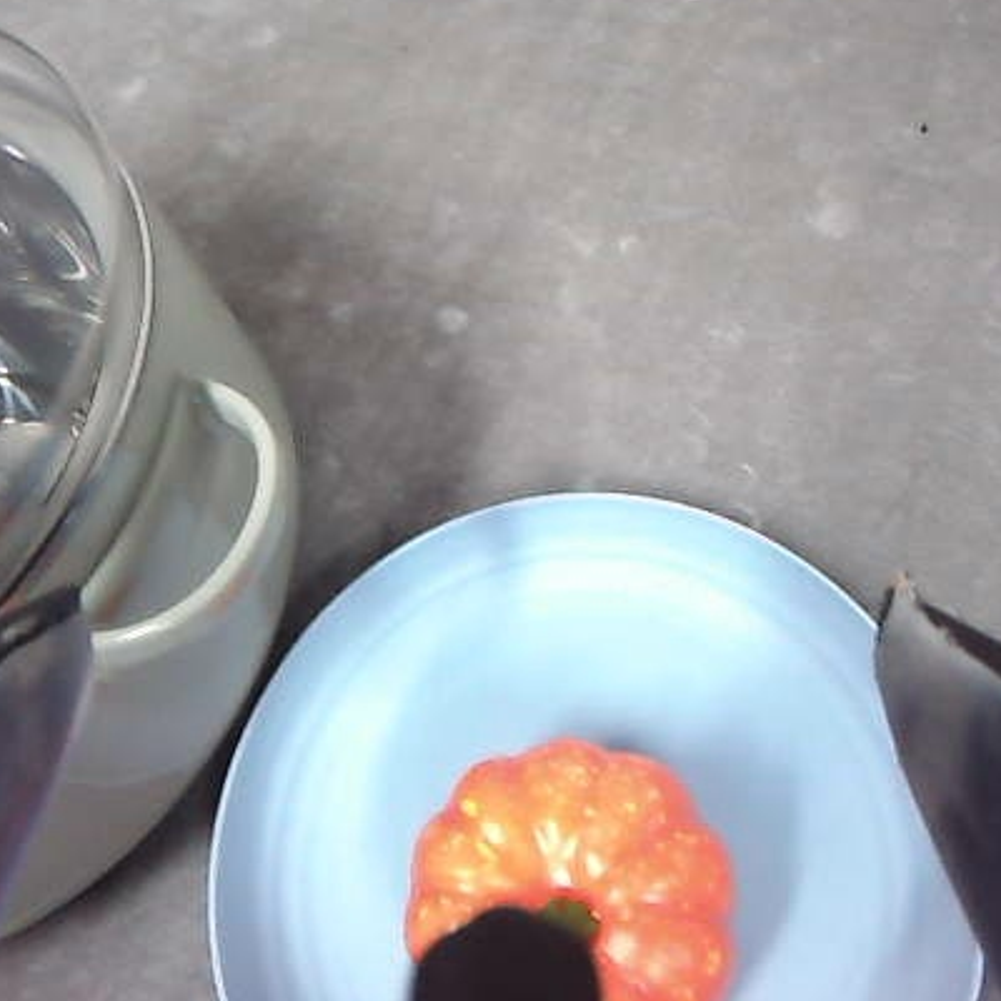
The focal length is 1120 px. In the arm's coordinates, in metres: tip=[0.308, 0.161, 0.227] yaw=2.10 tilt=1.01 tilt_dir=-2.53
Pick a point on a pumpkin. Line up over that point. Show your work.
Pumpkin: pixel (574, 842)
Where the gripper would land: (567, 910)
Offset right in the picture ≈ 0.003 m
Offset up in the picture ≈ 0.015 m
Picture right, in the arm's axes = (cos(yaw), sin(yaw)) = (cos(2.10), sin(2.10)) = (-0.505, 0.863)
Picture up, in the arm's axes = (-sin(yaw), cos(yaw)) = (-0.863, -0.505)
Move = offset right * picture right + offset up * picture up = 0.003 * (-0.505, 0.863) + 0.015 * (-0.863, -0.505) = (-0.014, -0.005) m
Target = tip + move = (0.308, 0.161) + (-0.014, -0.005) = (0.294, 0.156) m
Length of the move = sqrt((-0.014)^2 + (-0.005)^2) = 0.015 m
Lined up to begin with (within 0.02 m)? 0.015 < 0.02, so yes
